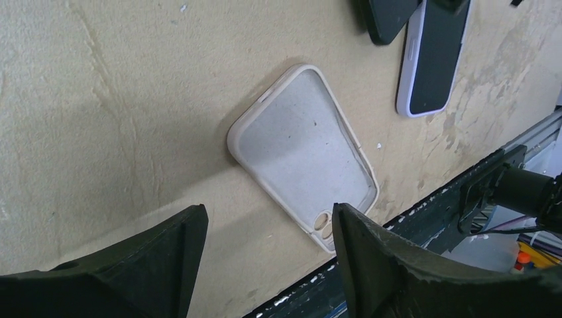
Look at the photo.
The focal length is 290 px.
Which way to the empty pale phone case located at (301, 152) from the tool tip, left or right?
right

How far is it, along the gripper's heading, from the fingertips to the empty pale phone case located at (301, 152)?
5.9cm

